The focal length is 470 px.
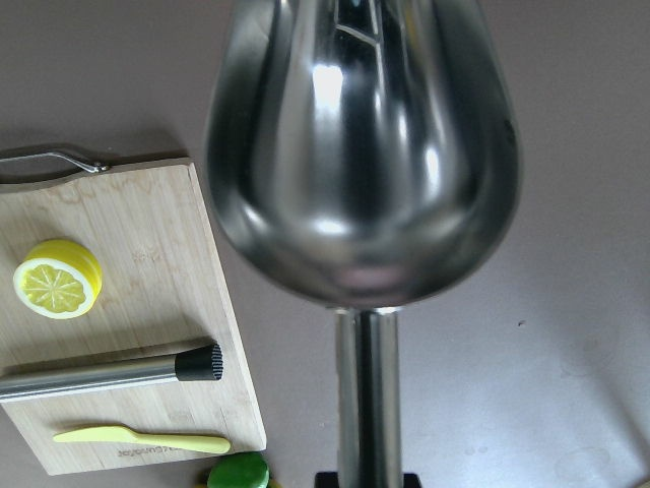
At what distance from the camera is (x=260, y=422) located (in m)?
0.488

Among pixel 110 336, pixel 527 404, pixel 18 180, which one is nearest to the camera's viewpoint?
pixel 18 180

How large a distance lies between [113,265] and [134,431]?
0.195m

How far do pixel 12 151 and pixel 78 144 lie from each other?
0.161ft

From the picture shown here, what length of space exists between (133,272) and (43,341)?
11.3 cm

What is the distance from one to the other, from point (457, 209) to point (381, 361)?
0.031 metres

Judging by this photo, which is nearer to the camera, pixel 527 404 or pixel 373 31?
pixel 373 31

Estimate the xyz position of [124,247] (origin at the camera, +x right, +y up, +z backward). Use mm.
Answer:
(-159, -4, -371)

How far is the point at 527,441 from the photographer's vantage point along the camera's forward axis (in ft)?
1.798

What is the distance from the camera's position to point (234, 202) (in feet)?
0.296

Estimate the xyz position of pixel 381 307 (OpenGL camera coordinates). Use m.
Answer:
(0.010, -0.012, -0.087)

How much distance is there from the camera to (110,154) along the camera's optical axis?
0.351 m

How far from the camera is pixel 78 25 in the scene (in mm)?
307

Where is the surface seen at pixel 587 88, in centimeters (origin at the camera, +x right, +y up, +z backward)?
(19.5, 11.5, -35.0)

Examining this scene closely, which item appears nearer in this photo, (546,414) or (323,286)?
(323,286)

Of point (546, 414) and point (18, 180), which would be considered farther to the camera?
point (546, 414)

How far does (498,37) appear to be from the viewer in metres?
0.327

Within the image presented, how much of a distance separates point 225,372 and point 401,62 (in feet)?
1.327

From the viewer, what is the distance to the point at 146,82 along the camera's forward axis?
1.075 feet

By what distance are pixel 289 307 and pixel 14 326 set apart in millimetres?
236

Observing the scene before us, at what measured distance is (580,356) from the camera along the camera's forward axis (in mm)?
485

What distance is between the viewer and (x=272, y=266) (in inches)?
3.57

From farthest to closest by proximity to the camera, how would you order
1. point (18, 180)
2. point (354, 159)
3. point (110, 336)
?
point (110, 336) → point (18, 180) → point (354, 159)
